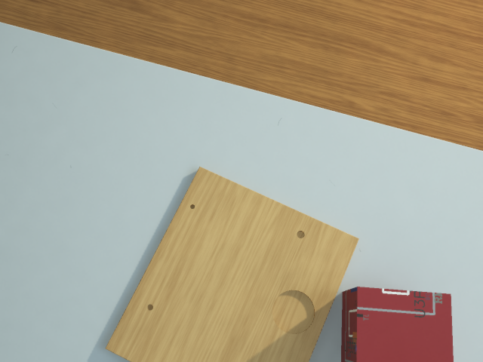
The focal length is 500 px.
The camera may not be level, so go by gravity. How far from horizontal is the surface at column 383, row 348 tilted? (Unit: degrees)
0 degrees.
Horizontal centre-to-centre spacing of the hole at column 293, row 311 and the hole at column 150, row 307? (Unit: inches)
5.0 inches.
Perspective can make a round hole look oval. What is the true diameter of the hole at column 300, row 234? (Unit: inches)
0.3 inches.
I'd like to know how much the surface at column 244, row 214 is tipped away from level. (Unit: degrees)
0 degrees.
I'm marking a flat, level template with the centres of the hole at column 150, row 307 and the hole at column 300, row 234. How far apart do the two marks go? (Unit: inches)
5.9 inches.
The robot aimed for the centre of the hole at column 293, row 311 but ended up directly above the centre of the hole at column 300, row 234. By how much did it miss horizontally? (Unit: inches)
2.7 inches.
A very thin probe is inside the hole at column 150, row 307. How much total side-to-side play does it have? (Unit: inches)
0.2 inches.
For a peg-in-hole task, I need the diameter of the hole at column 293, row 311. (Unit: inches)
1.5 inches.
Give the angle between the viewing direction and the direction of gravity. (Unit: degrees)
16 degrees.
